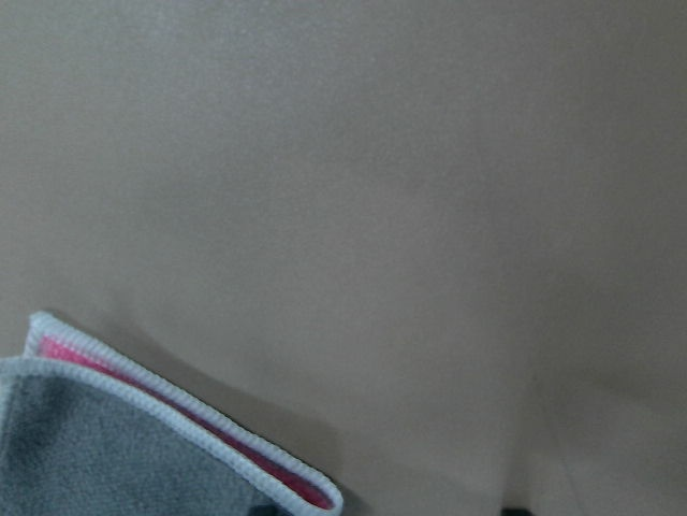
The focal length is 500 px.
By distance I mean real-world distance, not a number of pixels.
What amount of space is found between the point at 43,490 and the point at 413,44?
0.184 m

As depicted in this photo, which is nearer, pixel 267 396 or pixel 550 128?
pixel 550 128

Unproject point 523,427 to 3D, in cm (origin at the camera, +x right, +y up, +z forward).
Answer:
(5.1, -4.9, 14.1)

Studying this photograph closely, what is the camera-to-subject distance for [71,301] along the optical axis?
0.169m

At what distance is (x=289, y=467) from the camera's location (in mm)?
157

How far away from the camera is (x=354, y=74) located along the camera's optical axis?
5.34 inches

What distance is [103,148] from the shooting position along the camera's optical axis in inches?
6.17

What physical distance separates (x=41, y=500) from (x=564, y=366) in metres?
0.174

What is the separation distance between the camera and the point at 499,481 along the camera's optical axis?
14.5 cm

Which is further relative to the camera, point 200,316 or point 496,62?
point 200,316

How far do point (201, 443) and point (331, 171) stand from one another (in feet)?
0.313

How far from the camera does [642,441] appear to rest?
0.134 metres

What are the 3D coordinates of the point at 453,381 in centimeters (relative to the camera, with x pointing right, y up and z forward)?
(3.2, -3.6, 14.3)

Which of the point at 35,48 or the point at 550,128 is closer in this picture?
the point at 550,128

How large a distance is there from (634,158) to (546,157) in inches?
0.82

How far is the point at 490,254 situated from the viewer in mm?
135

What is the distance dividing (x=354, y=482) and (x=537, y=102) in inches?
4.84

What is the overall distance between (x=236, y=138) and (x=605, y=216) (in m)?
0.104

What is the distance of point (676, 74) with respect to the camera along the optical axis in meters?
0.119

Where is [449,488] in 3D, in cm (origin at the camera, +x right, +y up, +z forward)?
(3.2, -7.0, 14.9)

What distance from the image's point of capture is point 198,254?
0.509ft
